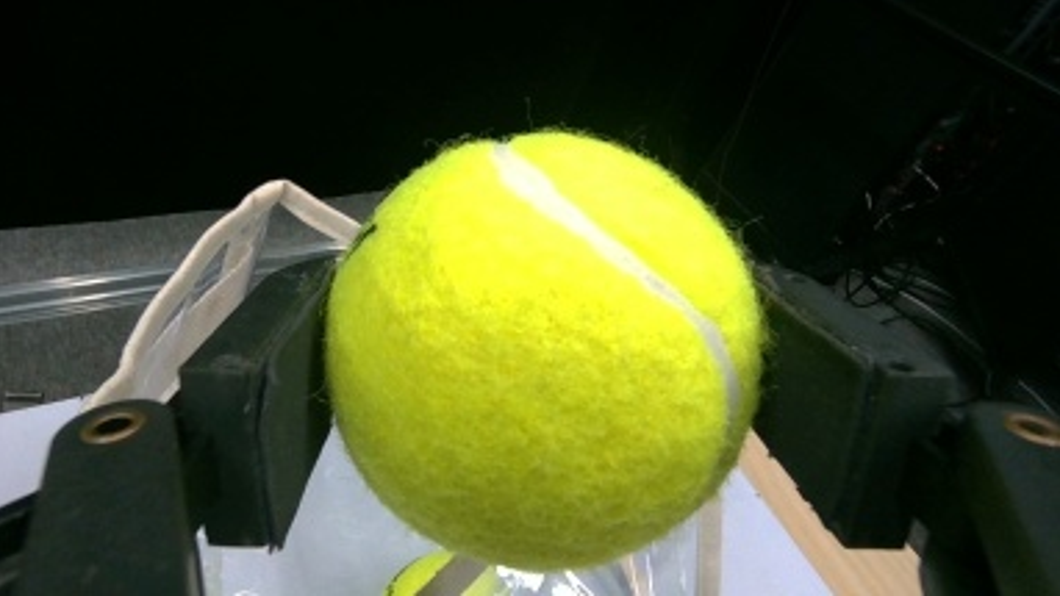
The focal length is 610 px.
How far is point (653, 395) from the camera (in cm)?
6.9
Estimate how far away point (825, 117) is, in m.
1.31
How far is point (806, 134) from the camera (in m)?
1.35
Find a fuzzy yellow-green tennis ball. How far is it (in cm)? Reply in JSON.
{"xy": [545, 328], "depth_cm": 6.8}
